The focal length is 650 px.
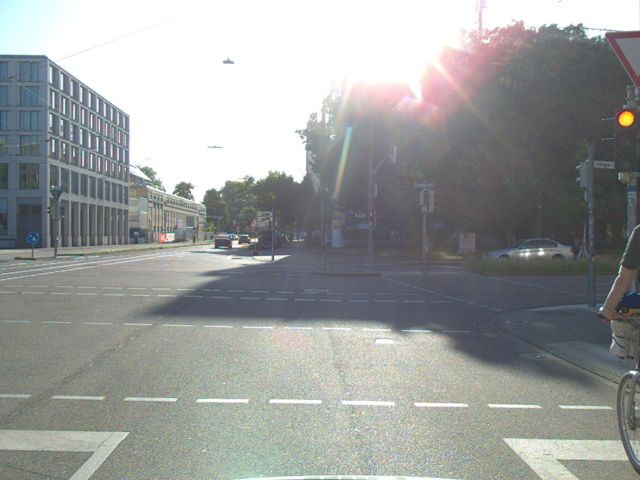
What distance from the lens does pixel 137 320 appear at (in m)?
11.9

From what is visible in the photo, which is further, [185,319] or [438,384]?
[185,319]

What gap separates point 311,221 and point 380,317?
59.0 metres

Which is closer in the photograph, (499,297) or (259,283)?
(499,297)

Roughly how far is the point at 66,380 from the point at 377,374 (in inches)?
136

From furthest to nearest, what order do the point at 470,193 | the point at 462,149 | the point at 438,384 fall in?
the point at 470,193 > the point at 462,149 > the point at 438,384

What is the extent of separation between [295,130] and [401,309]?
39002mm

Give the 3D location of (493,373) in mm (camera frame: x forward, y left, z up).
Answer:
(7793, -2097, -1528)

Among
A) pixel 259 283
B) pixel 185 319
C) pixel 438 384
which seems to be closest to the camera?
pixel 438 384

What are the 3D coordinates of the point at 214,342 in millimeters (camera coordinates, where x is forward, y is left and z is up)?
(9591, 1562, -1449)

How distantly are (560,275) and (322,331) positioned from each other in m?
15.7

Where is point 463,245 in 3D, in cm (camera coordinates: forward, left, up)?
(4706, -1045, -36)

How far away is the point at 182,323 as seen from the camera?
11540 mm

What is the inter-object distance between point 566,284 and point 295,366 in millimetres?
15335

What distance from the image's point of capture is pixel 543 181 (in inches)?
1691

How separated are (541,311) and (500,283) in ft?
23.2

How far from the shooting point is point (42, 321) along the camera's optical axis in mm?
11296

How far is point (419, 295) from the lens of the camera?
695 inches

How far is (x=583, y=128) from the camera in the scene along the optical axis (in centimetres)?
4357

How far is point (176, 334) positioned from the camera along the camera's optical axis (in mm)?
10210

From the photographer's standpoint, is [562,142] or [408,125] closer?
[562,142]

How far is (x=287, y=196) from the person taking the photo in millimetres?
78600

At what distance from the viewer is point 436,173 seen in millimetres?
42767
